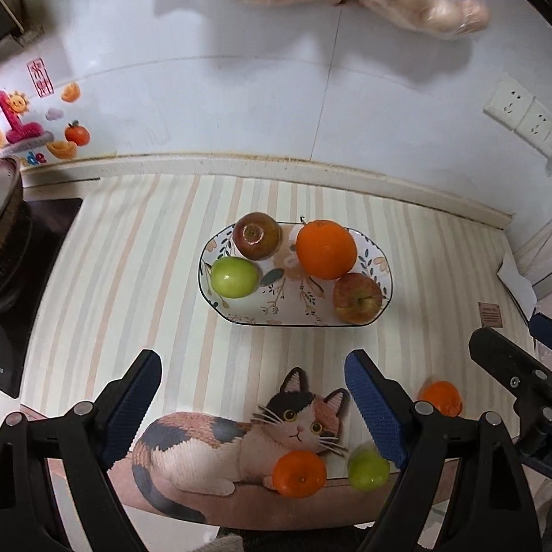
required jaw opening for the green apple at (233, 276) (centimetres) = 5.9
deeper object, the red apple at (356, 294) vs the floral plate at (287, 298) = floral plate
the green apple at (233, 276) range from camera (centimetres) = 32.4
